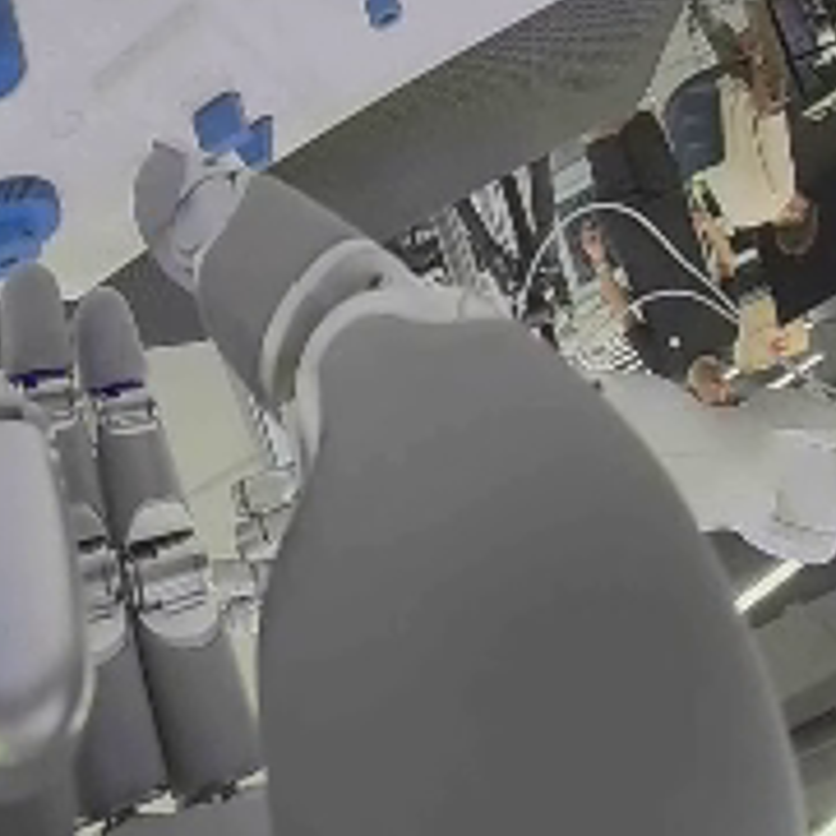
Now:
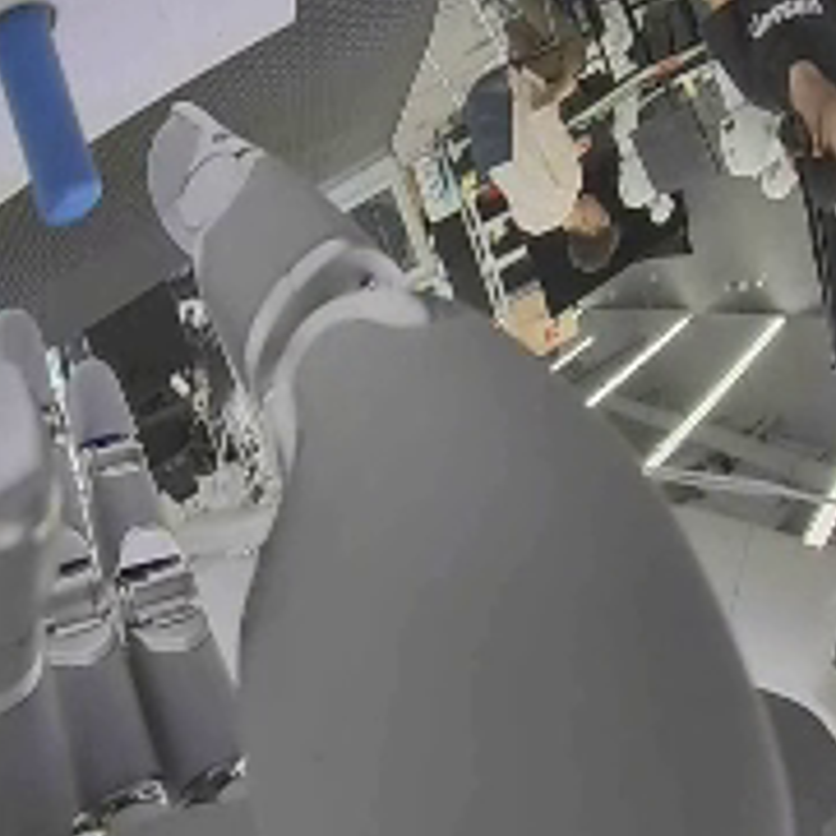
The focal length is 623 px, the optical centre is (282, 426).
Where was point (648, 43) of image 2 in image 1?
out of view
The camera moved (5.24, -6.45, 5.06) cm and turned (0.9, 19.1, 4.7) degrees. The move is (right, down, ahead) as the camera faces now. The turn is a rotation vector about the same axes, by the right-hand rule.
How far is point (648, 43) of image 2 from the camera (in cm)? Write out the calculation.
Same point in image 1: out of view, so can't triangulate
Depth ≈ 214.5 cm
